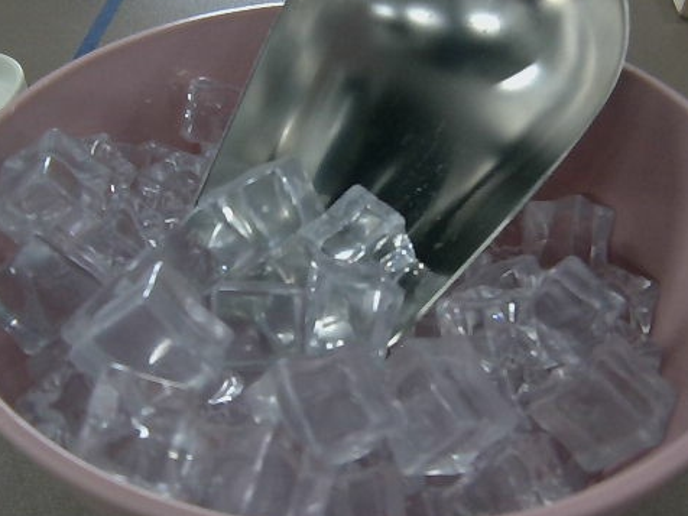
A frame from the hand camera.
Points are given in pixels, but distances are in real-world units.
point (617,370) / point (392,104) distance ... 0.10 m
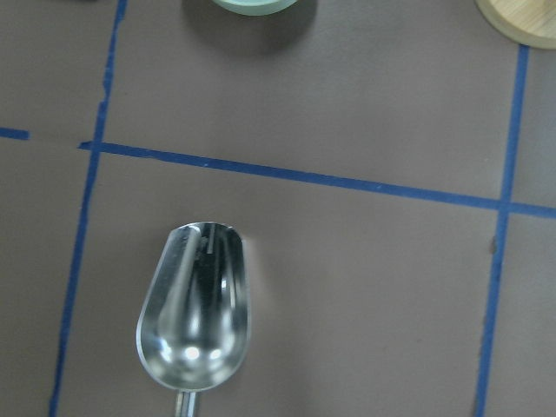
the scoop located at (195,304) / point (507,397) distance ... 0.30 m
